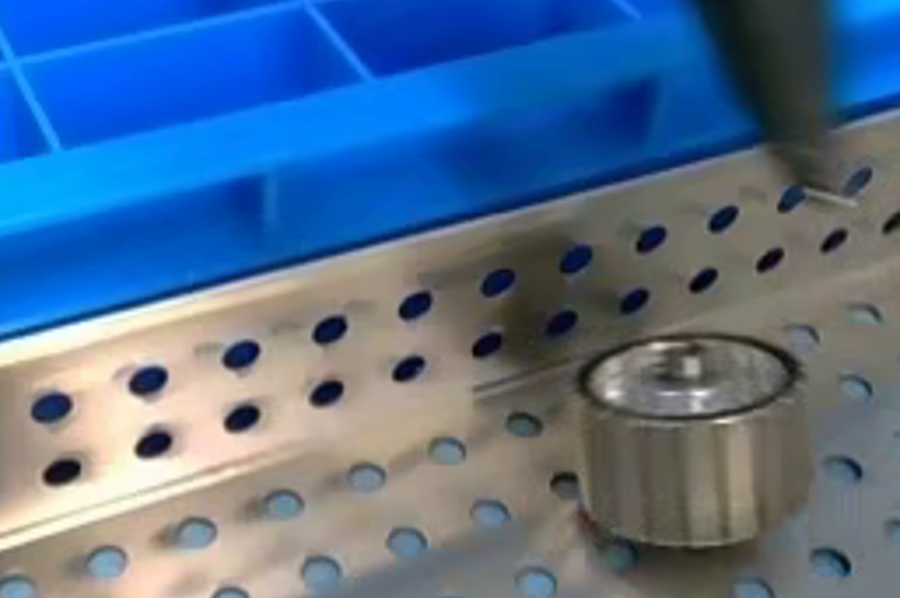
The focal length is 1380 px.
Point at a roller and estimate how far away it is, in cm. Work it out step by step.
Position in the image: (688, 431)
Edges: (583, 442), (807, 442)
Apparent size = 807 - 583 = 224 px
Real size ≈ 3.3 cm
Distance from the camera = focal length × real size / apparent size = 1380 × 3.3 / 224 = 20.3 cm
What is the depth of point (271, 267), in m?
0.201
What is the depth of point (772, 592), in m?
0.199
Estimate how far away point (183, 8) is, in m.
0.295
